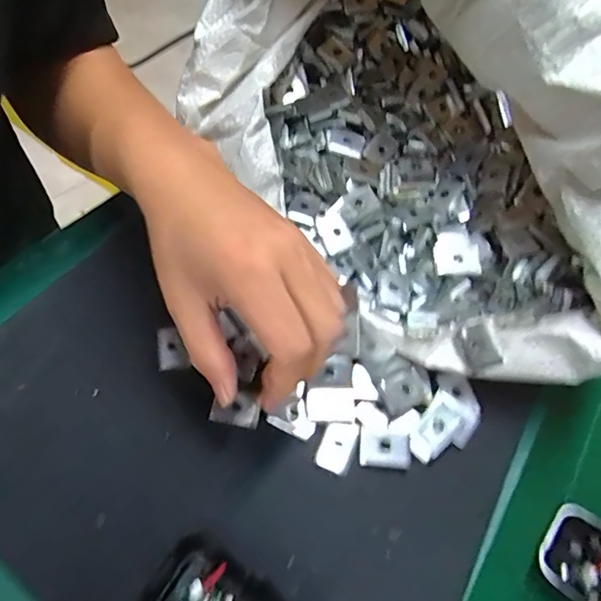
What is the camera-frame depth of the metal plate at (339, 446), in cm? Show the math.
Edges: (353, 423), (334, 474)
True size parallel to the image plane ≈ 3.1 cm
Apparent size = √((353 − 334)² + (474 − 423)²) = 54 px
Focal length ≈ 490 px
Depth = focal length × true size / apparent size = 490 × 3.1 / 54 = 28.1 cm
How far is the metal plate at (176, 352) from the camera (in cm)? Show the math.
Edges: (172, 326), (172, 370)
True size parallel to the image plane ≈ 2.8 cm
Apparent size = 370 − 326 = 44 px
Depth = focal length × true size / apparent size = 490 × 2.8 / 44 = 31.2 cm
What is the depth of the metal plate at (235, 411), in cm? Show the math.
Edges: (209, 412), (261, 412)
True size parallel to the image plane ≈ 3.0 cm
Apparent size = 261 − 209 = 52 px
Depth = focal length × true size / apparent size = 490 × 3.0 / 52 = 28.3 cm
